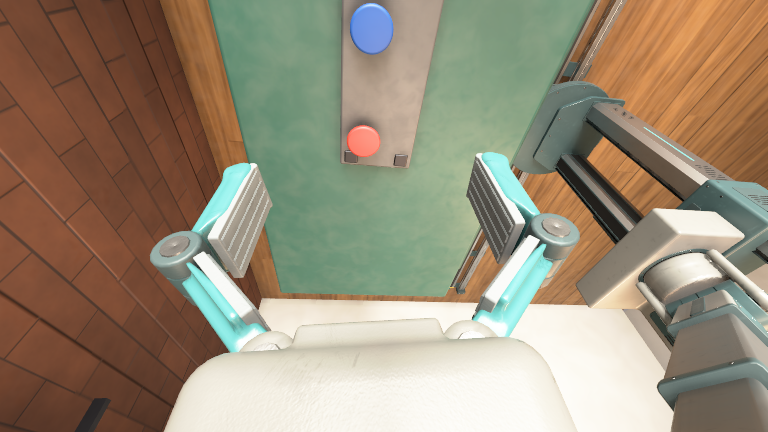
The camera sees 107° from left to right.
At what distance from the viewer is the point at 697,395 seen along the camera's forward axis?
0.812ft

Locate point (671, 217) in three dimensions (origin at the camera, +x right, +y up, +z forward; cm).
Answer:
(69.2, -0.4, 68.6)

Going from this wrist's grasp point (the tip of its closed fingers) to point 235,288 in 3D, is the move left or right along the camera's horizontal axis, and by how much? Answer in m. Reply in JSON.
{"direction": "left", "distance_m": 0.035}

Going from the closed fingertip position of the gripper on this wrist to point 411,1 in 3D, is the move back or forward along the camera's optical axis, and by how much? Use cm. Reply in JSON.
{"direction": "forward", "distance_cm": 22.7}

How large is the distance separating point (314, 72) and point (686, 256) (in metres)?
0.932

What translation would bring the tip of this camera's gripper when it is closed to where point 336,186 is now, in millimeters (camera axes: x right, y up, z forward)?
(-88, 41, 436)

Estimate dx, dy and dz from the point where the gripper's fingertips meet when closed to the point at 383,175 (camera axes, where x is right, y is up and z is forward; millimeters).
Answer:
(6, 61, 422)

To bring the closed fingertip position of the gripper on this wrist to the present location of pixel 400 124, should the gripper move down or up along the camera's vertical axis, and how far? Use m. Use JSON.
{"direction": "up", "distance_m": 0.135}

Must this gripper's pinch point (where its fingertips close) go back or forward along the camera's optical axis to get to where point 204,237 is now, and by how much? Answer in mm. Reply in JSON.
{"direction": "back", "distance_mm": 37}

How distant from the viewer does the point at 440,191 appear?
23.26 inches

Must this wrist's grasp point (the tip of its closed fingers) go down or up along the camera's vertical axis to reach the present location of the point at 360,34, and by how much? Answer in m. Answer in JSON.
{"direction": "up", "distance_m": 0.215}

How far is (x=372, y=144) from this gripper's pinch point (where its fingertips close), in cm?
35.5

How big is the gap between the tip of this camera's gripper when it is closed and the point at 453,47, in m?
0.367

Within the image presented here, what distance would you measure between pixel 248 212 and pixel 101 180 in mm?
1114

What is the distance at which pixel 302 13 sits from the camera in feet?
1.221

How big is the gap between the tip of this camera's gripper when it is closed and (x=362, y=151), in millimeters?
362

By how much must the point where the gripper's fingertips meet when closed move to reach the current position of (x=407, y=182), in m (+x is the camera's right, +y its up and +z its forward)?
(0.054, 0.049, 0.436)

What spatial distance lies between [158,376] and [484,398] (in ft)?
5.323

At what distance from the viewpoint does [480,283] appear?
2.540 m

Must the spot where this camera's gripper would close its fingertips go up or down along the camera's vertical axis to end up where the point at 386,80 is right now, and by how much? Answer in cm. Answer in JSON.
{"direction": "up", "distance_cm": 18.5}
